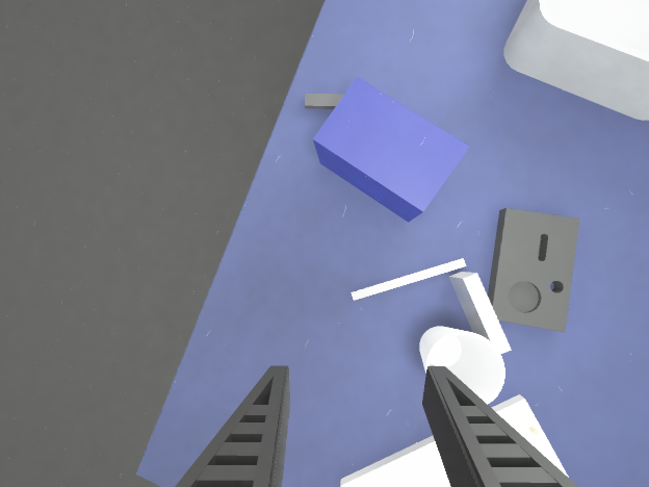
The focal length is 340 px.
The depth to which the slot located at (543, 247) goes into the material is 1.3cm.
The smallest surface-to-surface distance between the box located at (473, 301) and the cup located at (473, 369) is 0.9cm.
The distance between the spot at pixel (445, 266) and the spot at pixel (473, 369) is 10.5cm.
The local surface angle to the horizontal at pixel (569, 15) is 0°.
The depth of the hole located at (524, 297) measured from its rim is 0.5cm.
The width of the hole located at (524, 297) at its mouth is 3.2cm.
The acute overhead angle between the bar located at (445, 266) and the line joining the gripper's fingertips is 17°.
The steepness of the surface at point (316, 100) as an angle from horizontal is 3°.
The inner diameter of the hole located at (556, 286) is 1.3cm.
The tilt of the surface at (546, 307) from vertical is 90°.
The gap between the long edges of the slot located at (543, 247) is 0.8cm.
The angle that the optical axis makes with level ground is 85°.
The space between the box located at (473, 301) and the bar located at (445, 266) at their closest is 0.4cm.
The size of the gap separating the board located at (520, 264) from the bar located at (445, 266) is 2.8cm.
